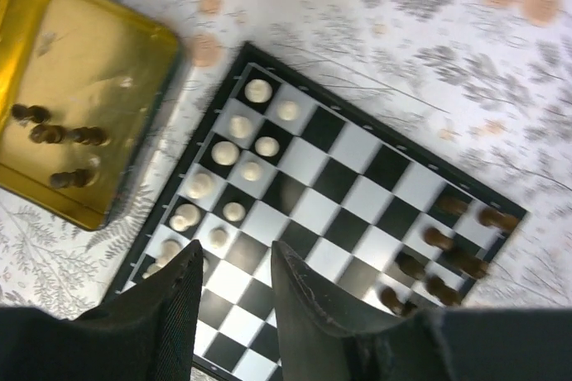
How far left/right must the TCP travel to sit in line with the dark brown pawn at x=35, y=113?
(1) right 0.18 metres
(2) left 0.18 metres
Answer:
2
Must the jaws be moved left so they line up with the board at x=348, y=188?
(1) No
(2) Yes
Answer:
1
How far is the shallow gold tin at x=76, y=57 from the end of the gripper fingers?
(1) 0.26 metres
(2) 0.50 metres
Answer:
1
